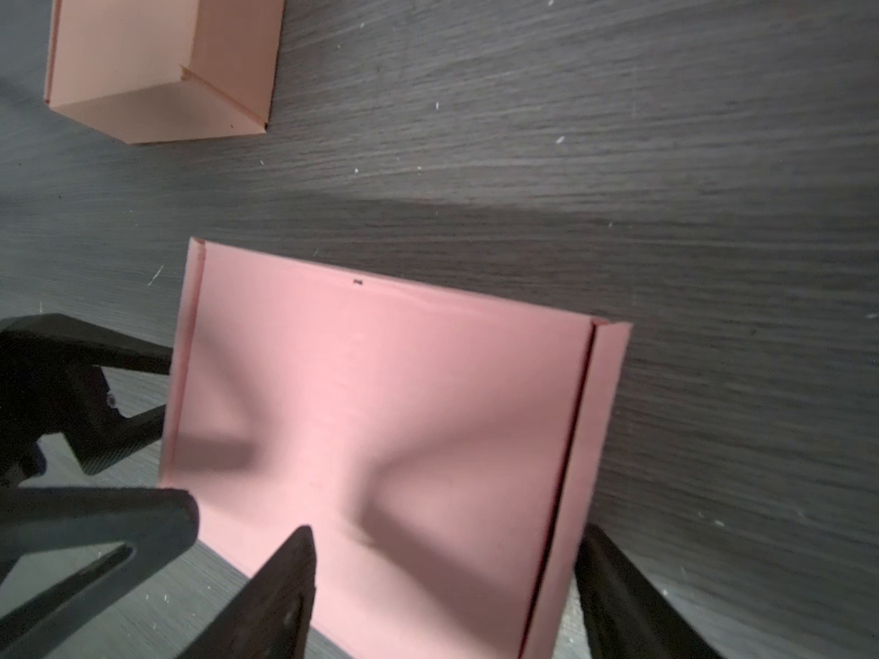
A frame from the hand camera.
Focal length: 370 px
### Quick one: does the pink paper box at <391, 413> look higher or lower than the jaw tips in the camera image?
The pink paper box at <391, 413> is higher in the camera image.

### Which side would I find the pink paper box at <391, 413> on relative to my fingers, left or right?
Left, judging by the image.

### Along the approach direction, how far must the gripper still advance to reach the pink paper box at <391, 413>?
Roughly 1.9 cm.

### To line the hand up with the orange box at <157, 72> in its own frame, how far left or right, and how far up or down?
It's 12.8 cm to the left and 11.1 cm up in the gripper's frame.

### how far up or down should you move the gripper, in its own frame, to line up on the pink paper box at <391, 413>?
Move 2.4 cm up.

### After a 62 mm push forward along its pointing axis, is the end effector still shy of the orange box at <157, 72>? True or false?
True

